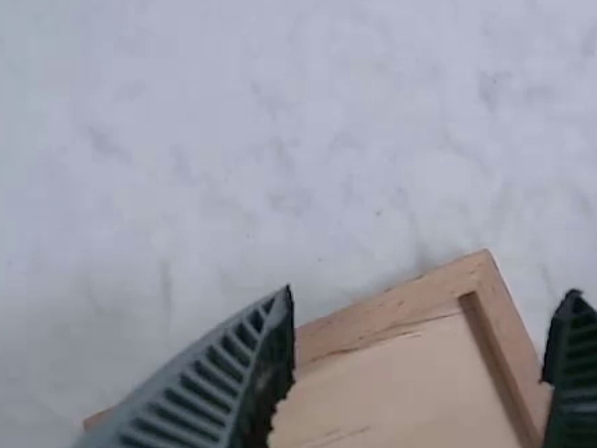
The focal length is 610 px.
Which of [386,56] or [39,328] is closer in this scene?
[39,328]

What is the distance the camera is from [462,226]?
0.608 feet

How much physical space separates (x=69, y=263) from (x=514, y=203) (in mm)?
134

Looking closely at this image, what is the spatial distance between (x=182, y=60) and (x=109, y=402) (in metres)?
0.103

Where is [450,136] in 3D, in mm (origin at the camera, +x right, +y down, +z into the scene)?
(48, -28, 191)

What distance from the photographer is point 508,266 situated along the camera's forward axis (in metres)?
0.184

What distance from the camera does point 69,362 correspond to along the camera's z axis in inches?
6.83

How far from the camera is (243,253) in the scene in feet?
0.594

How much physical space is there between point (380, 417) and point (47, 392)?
0.299 feet

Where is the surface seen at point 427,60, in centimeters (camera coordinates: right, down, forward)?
(4.2, -5.4, 19.5)

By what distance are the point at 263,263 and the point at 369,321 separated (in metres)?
0.035

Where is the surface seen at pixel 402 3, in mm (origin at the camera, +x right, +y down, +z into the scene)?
(35, -74, 199)

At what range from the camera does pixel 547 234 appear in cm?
18.6

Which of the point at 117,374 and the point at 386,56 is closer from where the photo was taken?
the point at 117,374

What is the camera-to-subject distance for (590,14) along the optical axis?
20.1 cm

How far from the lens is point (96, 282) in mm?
178

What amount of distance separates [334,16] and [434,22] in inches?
1.32

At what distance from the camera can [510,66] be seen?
19.6 cm

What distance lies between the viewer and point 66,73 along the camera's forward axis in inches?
7.44

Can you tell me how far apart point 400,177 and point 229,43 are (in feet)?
0.227
